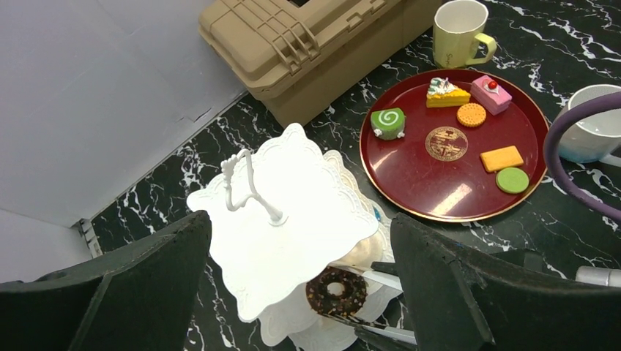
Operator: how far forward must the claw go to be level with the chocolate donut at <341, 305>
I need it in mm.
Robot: 29
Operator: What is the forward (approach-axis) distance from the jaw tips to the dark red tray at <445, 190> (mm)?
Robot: 240
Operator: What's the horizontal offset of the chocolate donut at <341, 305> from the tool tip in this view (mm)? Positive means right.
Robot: 41
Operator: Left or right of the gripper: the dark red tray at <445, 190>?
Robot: right
